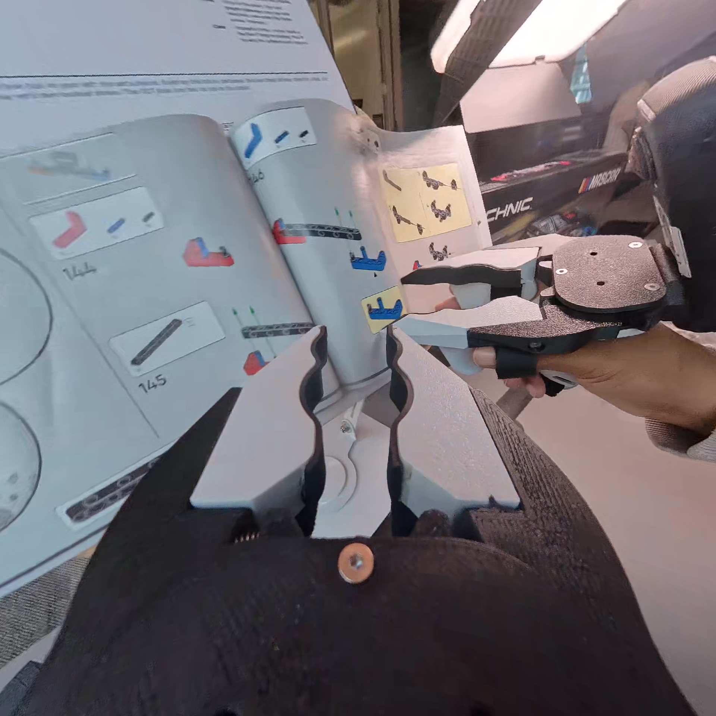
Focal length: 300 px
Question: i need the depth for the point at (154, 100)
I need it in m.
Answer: 0.185 m.

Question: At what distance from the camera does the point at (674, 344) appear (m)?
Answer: 0.170 m.

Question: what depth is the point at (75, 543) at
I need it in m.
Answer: 0.159 m.

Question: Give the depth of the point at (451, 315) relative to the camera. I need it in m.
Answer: 0.192 m.

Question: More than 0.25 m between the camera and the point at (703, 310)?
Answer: No.

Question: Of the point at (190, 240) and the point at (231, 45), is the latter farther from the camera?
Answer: Yes.

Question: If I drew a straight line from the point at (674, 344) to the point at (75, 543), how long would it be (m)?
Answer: 0.346 m.

